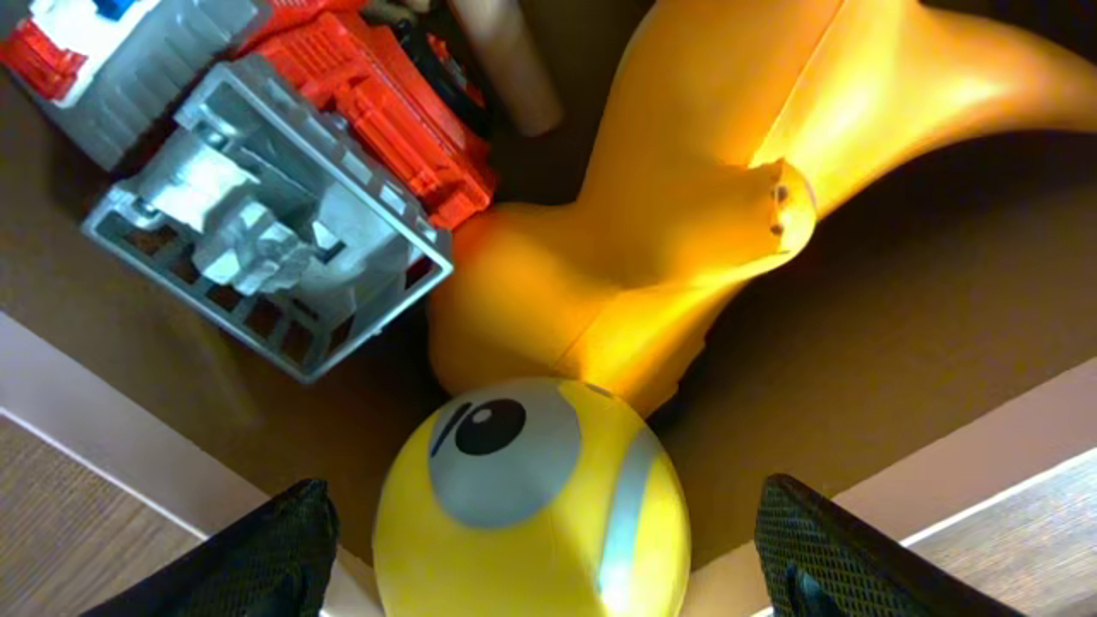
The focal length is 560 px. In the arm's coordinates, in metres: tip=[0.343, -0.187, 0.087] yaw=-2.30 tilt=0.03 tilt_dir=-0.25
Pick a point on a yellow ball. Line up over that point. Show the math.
Yellow ball: at (535, 523)
Spot straight below the gripper: (544, 506)
Offset right in the picture ~ -0.002 m
Offset up in the picture ~ 0.004 m
Picture right, in the arm's axes = (cos(yaw), sin(yaw)) = (cos(-2.30), sin(-2.30)) = (-0.666, -0.746)
Picture up, in the arm's axes = (-sin(yaw), cos(yaw)) = (0.746, -0.666)
Move = offset right * picture right + offset up * picture up = -0.002 * (-0.666, -0.746) + 0.004 * (0.746, -0.666) = (0.004, -0.001) m
Goal = tip + move = (0.343, -0.187) + (0.004, -0.001) = (0.347, -0.188) m
Distance to move = sqrt(0.004**2 + (-0.001)**2) = 0.004 m
Lined up to begin with (within 0.02 m)? 0.004 < 0.02, so yes
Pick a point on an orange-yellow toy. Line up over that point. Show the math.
Orange-yellow toy: at (782, 96)
Spot straight below the gripper: (544, 506)
Offset right in the picture ~ 0.039 m
Offset up in the picture ~ 0.064 m
Picture right, in the arm's axes = (cos(yaw), sin(yaw)) = (cos(-2.30), sin(-2.30)) = (-0.666, -0.746)
Picture up, in the arm's axes = (-sin(yaw), cos(yaw)) = (0.746, -0.666)
Move = offset right * picture right + offset up * picture up = 0.039 * (-0.666, -0.746) + 0.064 * (0.746, -0.666) = (0.022, -0.072) m
Goal = tip + move = (0.343, -0.187) + (0.022, -0.072) = (0.365, -0.259) m
Distance to move = sqrt(0.022**2 + (-0.072)**2) = 0.075 m
Lined up to begin with (within 0.02 m)? 0.075 >= 0.02, so no
